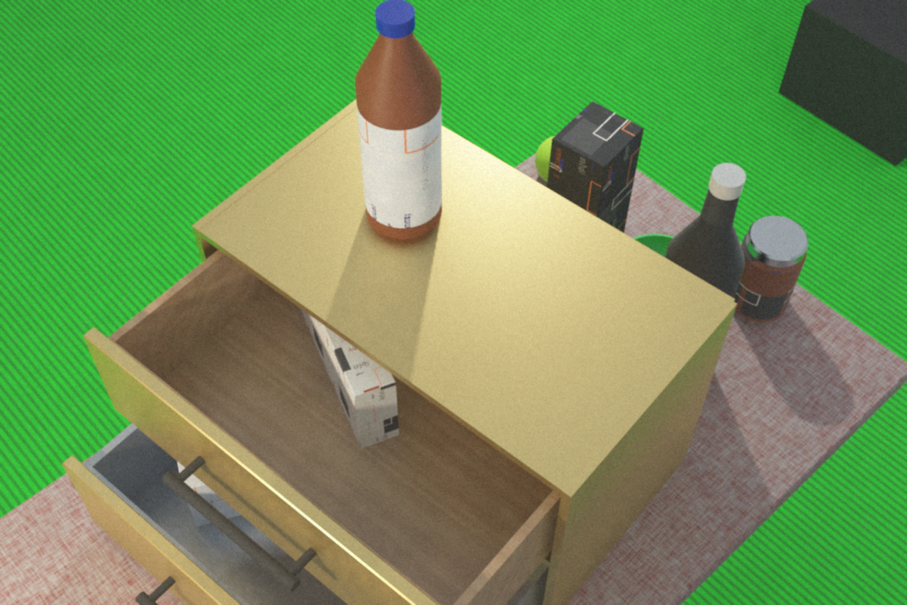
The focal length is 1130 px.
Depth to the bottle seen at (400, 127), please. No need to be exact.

90 cm

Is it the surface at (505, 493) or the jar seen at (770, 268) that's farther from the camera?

the jar seen at (770, 268)

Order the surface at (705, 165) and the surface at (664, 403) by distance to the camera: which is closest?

the surface at (664, 403)

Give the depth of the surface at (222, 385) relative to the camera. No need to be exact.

107 cm

